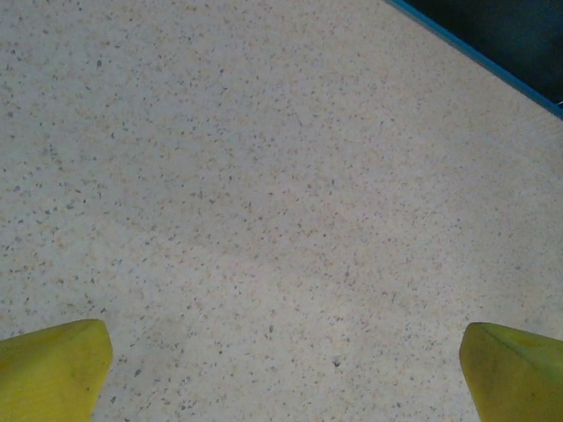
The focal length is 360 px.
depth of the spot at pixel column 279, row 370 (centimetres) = 26.3
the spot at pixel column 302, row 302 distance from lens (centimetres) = 28.6
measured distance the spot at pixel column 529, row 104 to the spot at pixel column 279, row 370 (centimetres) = 55.6
